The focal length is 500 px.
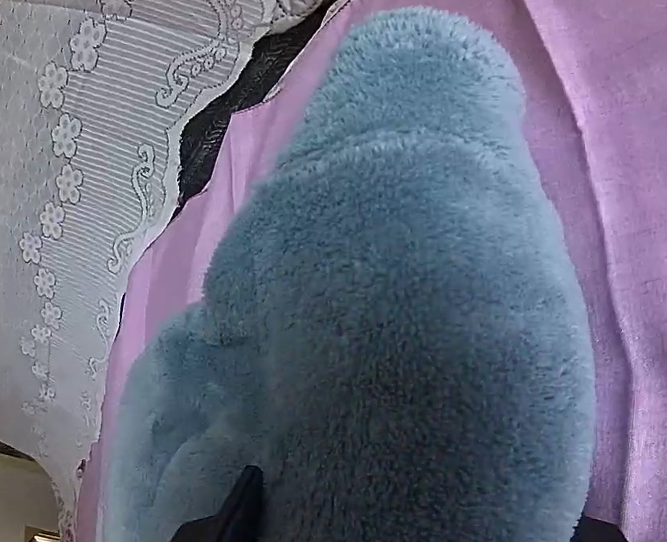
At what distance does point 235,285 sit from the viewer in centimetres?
12.5

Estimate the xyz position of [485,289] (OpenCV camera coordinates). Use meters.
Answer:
(0.027, 0.003, 0.084)

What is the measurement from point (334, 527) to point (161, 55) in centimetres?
45.9

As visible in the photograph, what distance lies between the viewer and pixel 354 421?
0.082 m

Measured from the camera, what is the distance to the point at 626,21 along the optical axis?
4.87 inches

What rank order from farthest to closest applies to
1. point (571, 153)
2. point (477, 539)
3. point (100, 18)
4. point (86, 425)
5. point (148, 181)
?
1. point (86, 425)
2. point (148, 181)
3. point (100, 18)
4. point (571, 153)
5. point (477, 539)

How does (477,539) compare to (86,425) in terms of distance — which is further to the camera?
(86,425)

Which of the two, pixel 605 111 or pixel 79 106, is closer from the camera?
pixel 605 111

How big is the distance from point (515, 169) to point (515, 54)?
0.089 metres

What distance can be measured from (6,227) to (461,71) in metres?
0.624

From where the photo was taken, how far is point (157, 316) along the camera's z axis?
0.469 m

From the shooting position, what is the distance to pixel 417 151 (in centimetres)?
9.7

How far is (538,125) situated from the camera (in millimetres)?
148

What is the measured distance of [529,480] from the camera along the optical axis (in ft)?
0.235

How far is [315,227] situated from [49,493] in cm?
186.6

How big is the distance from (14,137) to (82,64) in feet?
0.413

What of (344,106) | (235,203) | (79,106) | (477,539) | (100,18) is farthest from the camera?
(79,106)

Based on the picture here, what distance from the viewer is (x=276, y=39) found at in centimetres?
42.4

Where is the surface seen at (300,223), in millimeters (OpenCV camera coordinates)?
(-7, -10, 105)

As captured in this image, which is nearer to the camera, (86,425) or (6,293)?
(6,293)

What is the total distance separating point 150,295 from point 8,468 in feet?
4.891

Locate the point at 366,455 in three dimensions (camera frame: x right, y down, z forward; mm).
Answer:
(5, 31, 79)

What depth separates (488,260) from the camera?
0.283 ft
